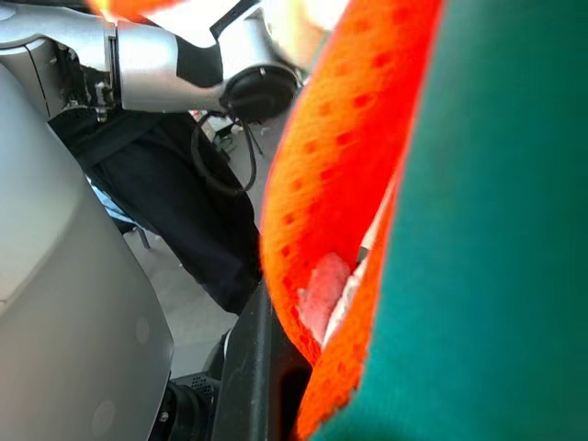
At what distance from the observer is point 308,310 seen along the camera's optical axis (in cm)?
6.0

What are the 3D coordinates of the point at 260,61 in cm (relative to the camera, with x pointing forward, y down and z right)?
(30.9, -13.6, -2.5)

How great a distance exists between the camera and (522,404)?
47mm

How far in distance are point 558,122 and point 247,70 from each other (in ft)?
0.966

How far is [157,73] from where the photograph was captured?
0.303m

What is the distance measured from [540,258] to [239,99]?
0.311m

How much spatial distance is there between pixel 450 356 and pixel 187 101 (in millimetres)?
322

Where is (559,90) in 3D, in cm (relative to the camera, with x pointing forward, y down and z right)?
(4.9, -1.8, 3.7)

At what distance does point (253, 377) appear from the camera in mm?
59

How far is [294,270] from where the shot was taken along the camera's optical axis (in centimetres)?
6.0

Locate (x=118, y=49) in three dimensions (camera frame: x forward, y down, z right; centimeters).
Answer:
(28.9, -13.8, -13.7)

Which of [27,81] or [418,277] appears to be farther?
[27,81]

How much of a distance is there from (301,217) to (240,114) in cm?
29.6

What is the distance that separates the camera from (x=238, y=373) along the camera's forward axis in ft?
0.209

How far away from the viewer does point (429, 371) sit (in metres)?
0.049

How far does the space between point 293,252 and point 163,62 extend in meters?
0.297

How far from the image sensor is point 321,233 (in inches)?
2.43

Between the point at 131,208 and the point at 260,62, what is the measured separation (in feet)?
1.717

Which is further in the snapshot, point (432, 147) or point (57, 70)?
point (57, 70)

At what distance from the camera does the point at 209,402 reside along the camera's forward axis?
0.346m

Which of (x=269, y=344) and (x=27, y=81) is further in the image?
(x=27, y=81)
